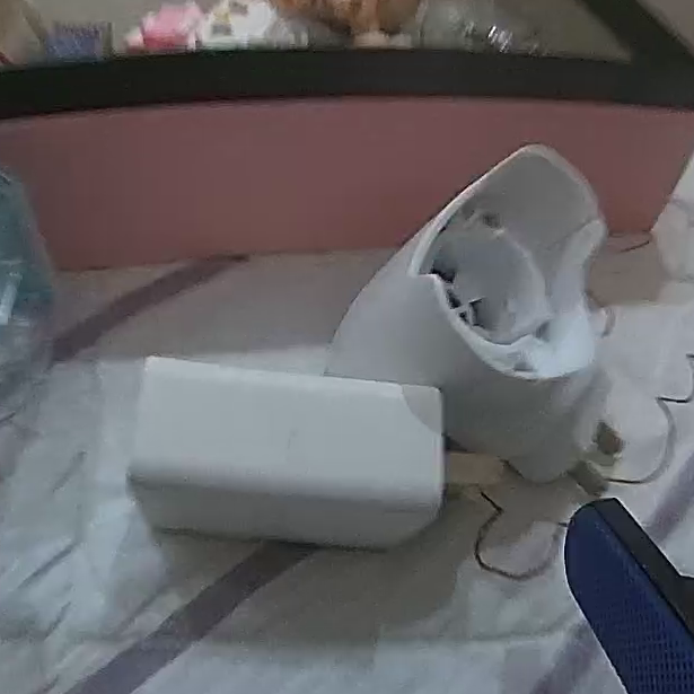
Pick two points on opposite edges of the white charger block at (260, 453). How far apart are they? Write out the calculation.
Physical size ≈ 4.7 cm
Opposite edges: (133, 440), (444, 474)
Size in the image = √((444 - 133)² + (474 - 440)²) = 313 px
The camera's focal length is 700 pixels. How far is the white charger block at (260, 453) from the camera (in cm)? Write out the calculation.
Depth = focal length · physical size / size in the image = 700 · 4.7 / 313 = 10.5 cm
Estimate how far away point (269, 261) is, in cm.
17.1
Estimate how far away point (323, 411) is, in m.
0.105
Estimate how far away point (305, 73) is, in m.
0.136
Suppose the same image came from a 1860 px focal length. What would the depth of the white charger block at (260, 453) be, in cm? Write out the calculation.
Depth = focal length · physical size / size in the image = 1860 · 4.7 / 313 = 27.9 cm
